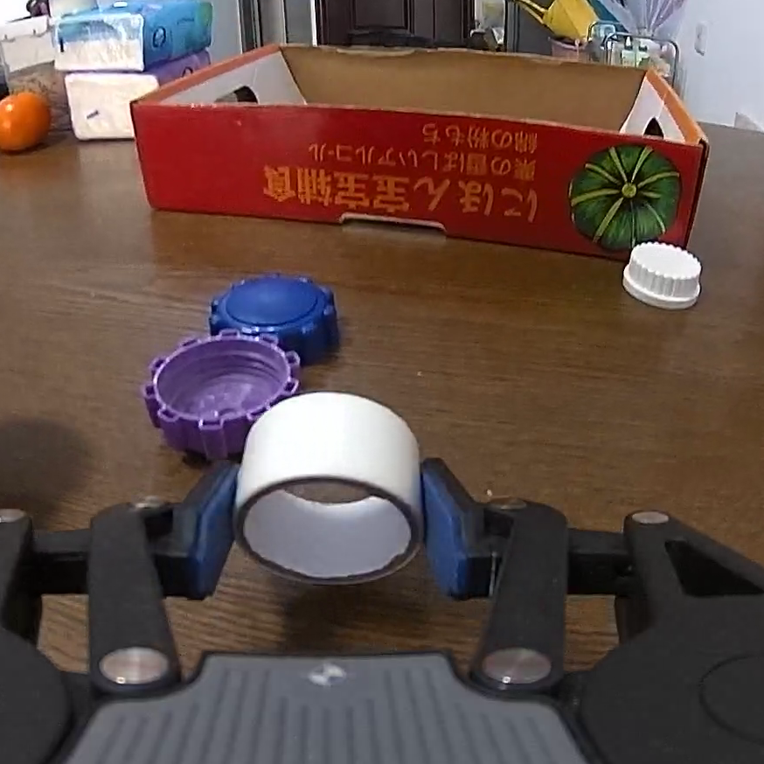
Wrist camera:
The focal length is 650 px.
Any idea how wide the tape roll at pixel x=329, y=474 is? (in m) Probably around 0.036 metres.
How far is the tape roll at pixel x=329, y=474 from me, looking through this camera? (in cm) It's 12.3 centimetres away.
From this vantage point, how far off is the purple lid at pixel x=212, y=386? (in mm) That's 229 millimetres.
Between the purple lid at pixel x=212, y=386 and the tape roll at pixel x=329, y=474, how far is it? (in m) That's roughly 0.114 metres.
